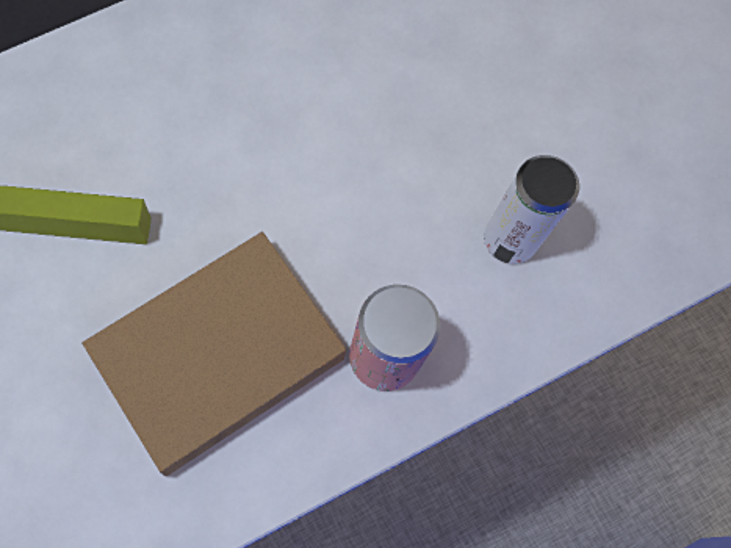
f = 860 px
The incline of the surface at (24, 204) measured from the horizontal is 0°.
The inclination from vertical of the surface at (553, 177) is 90°.
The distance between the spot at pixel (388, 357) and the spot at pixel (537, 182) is 193 mm.
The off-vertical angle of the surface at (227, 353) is 90°.
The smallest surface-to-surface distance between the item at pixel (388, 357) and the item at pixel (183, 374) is 5 mm.
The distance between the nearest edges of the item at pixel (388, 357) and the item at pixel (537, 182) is 113 mm.
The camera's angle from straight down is 19°.
